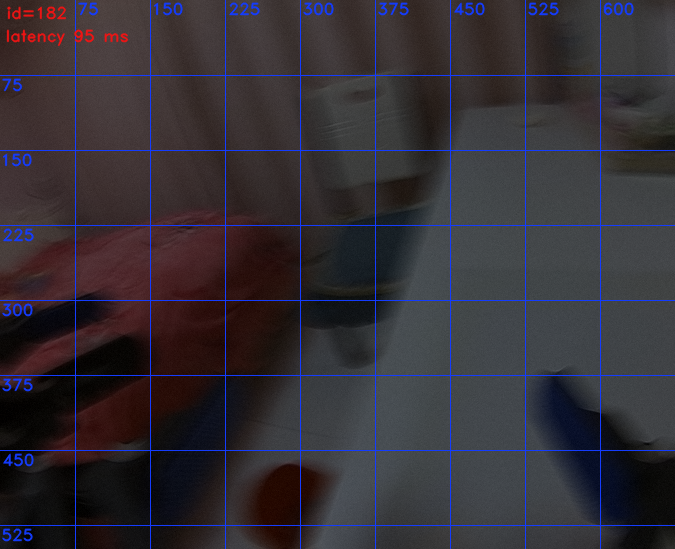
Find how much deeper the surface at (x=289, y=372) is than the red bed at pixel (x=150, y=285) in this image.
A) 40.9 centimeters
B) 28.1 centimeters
B
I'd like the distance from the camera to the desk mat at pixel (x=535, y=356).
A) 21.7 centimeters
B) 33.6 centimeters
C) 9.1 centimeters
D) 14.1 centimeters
B
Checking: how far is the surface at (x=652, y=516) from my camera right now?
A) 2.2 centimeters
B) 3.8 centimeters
B
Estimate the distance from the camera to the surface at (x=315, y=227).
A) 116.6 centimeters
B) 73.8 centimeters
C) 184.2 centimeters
C
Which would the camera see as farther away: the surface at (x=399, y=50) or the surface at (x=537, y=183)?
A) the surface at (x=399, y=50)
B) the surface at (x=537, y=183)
A
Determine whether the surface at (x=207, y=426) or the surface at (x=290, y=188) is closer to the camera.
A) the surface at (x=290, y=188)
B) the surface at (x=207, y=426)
B
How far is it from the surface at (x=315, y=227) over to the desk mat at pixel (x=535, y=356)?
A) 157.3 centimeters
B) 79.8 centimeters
A
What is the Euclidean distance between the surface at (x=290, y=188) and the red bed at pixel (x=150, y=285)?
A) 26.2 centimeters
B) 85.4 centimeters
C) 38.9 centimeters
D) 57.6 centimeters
B
